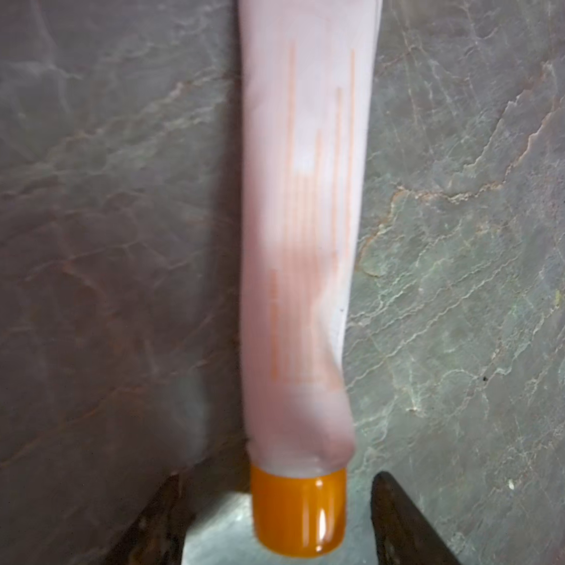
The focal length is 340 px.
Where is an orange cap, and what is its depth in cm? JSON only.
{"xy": [298, 507], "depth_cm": 8.7}
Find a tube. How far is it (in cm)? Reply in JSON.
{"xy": [307, 42], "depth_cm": 9.7}
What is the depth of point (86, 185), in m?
0.089
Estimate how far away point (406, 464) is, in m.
0.139
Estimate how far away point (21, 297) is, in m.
0.083
